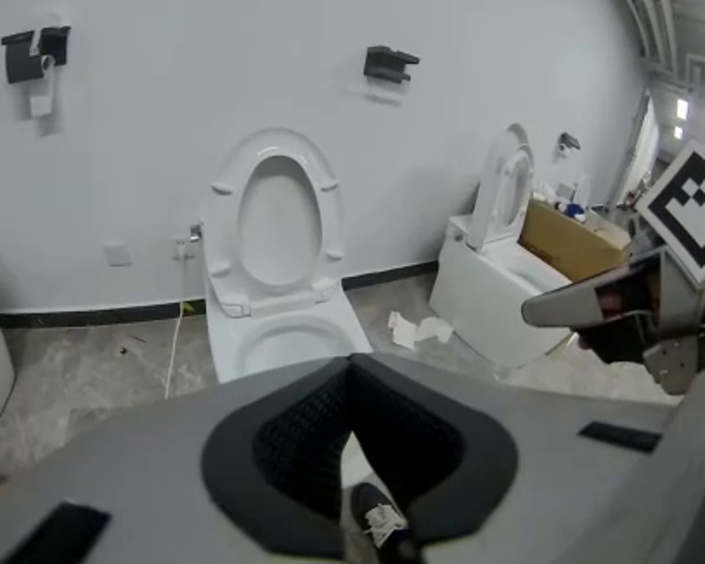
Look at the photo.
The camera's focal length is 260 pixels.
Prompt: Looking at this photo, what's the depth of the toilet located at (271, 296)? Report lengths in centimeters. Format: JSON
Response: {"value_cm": 65.0}

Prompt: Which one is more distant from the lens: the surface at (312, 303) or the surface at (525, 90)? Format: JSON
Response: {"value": "surface at (525, 90)"}

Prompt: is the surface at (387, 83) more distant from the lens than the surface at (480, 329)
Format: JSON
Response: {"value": false}

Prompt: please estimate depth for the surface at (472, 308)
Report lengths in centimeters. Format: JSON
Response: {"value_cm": 112.7}

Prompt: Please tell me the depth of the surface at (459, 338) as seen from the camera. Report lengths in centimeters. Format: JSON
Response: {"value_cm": 122.5}

